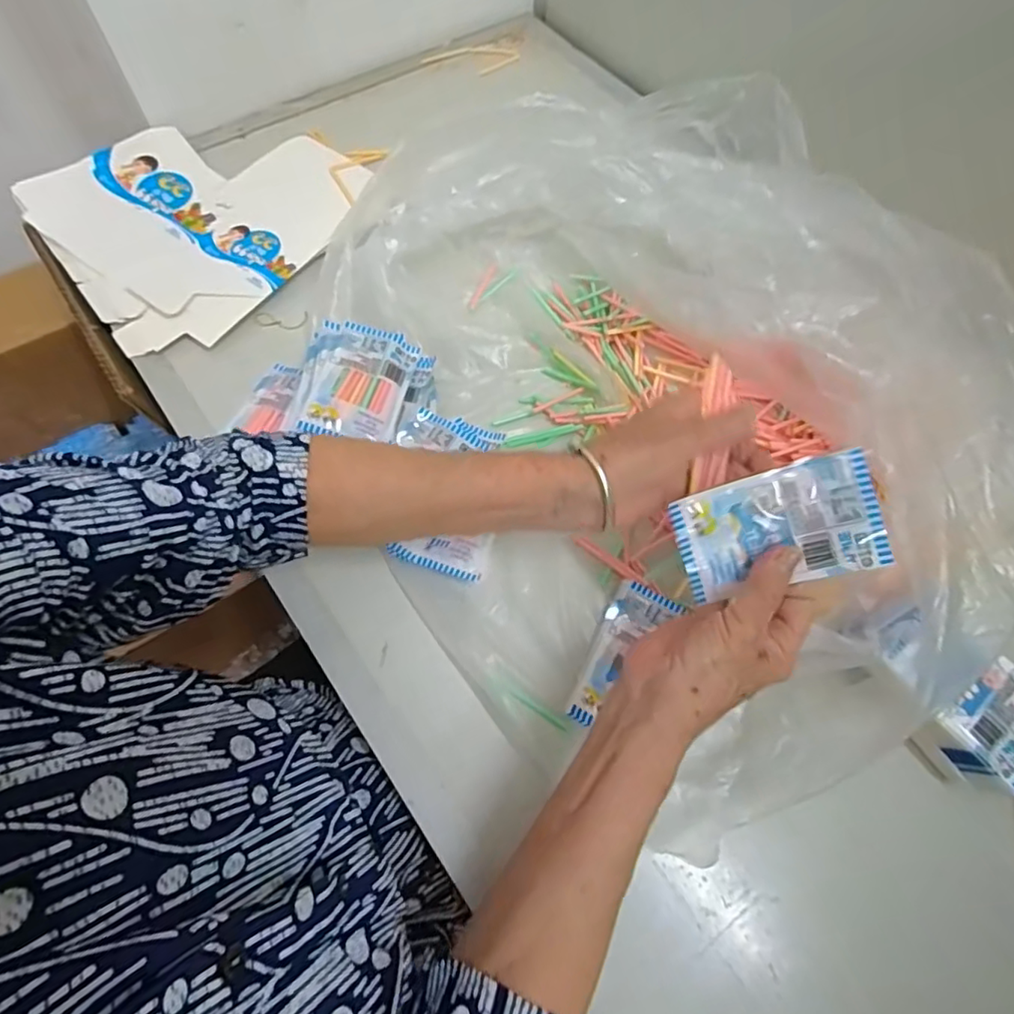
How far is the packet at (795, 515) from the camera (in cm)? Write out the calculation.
Endpoints: (678, 550), (881, 507)
Actual size ~ 11.7 cm
Apparent size = sqrt((881 - 678)**2 + (550 - 507)**2) = 208 px
Focal length ~ 590 px
Distance = focal length * actual size / apparent size = 590 * 11.7 / 208 = 33.2 cm
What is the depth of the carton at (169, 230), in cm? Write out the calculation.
Endpoints: (11, 188), (365, 186)
Actual size ~ 34.6 cm
Apparent size = sqrt((365 - 11)**2 + (188 - 186)**2) = 354 px
Distance = focal length * actual size / apparent size = 590 * 34.6 / 354 = 57.7 cm
